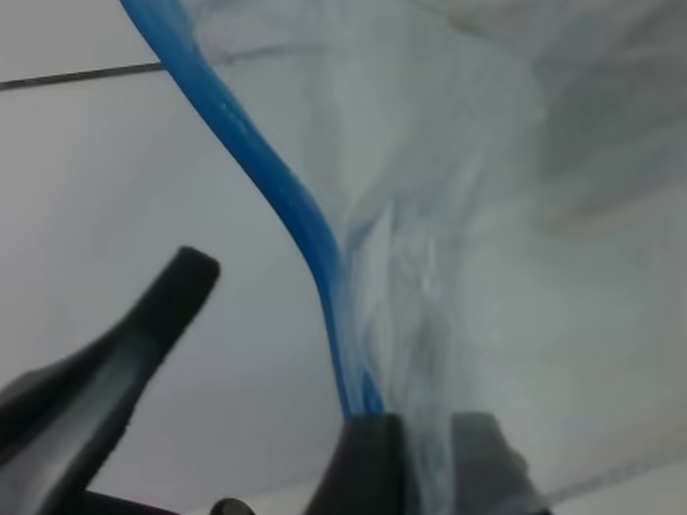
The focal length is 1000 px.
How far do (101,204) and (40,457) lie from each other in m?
0.350

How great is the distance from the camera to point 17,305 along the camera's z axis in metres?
0.445

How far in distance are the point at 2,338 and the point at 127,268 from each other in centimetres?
6.0

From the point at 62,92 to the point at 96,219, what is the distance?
6.0 centimetres

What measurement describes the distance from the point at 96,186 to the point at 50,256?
0.036m

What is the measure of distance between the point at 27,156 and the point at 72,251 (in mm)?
47

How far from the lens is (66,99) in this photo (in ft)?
1.493

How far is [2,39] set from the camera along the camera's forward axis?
0.461 meters

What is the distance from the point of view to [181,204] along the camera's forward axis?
45.1 centimetres

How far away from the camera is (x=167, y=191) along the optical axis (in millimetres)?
452

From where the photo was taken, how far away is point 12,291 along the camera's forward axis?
445 millimetres

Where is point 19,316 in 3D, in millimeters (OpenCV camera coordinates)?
(-140, 25, 444)

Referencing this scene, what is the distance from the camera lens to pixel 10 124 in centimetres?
45.3

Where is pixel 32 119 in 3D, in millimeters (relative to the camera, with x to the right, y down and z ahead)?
(-138, -61, 454)

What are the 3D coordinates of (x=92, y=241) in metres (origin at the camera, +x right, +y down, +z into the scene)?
(-0.110, -0.007, 0.448)

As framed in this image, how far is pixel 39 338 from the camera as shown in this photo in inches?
17.46

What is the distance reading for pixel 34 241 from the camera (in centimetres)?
44.8
